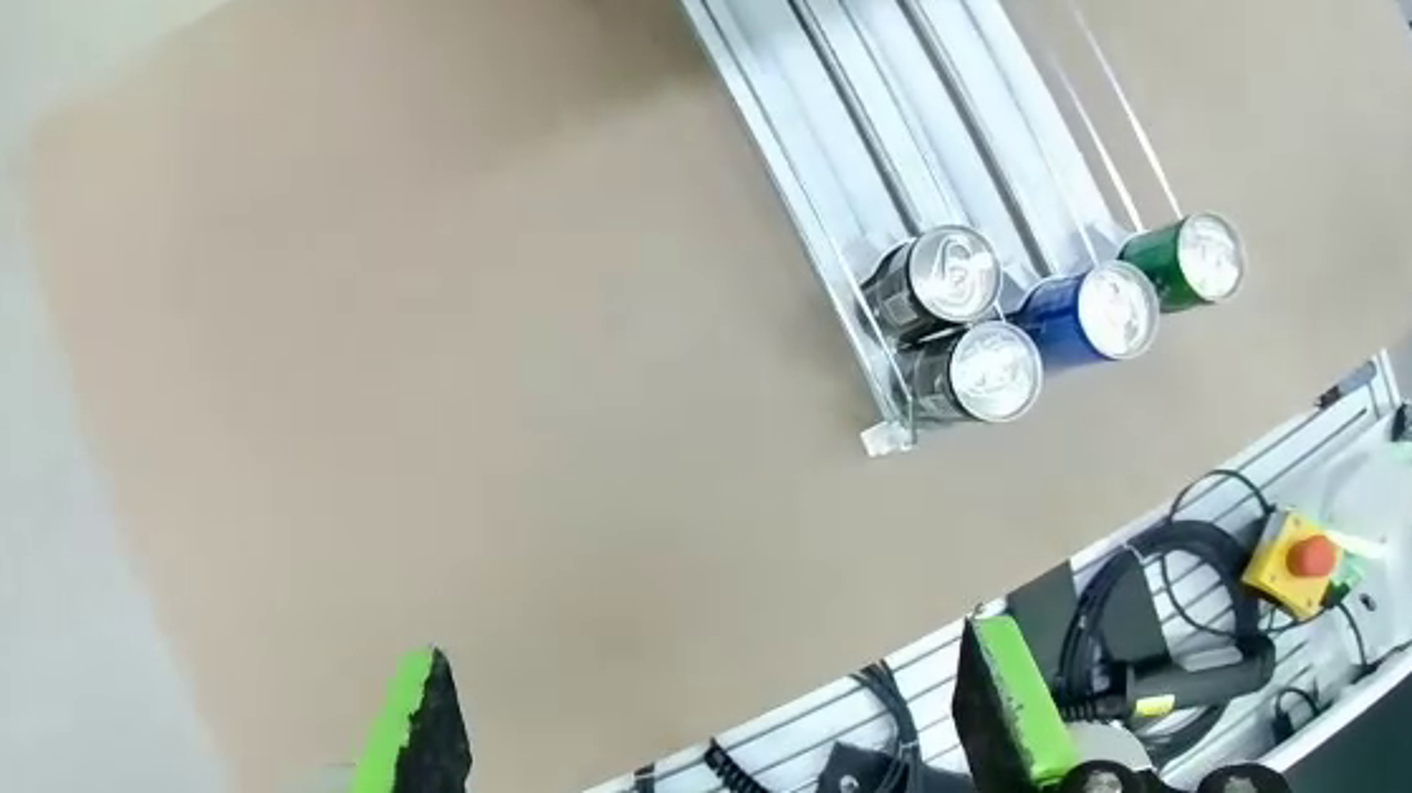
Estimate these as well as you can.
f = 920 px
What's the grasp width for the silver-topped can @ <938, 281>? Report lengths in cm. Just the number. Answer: 4.8
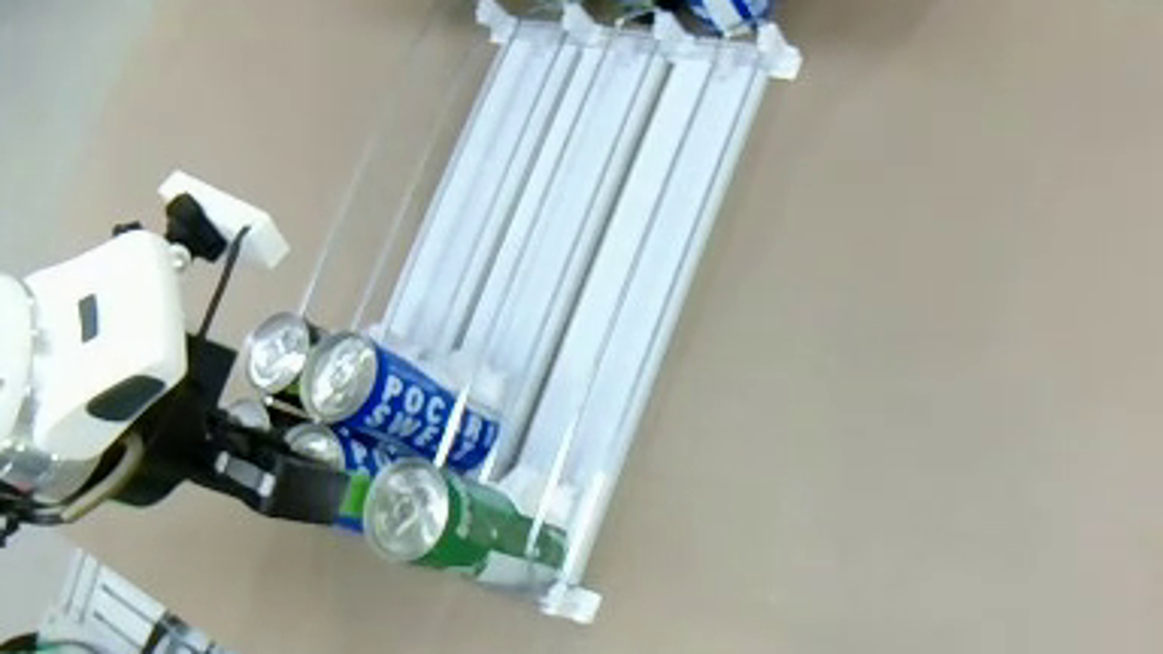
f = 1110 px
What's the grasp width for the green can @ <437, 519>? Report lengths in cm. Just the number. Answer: 4.7
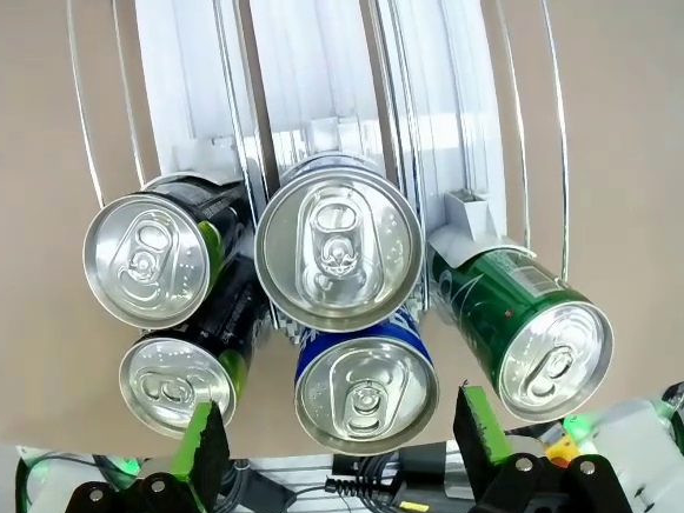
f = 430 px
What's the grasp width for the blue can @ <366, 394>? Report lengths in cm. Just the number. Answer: 4.9
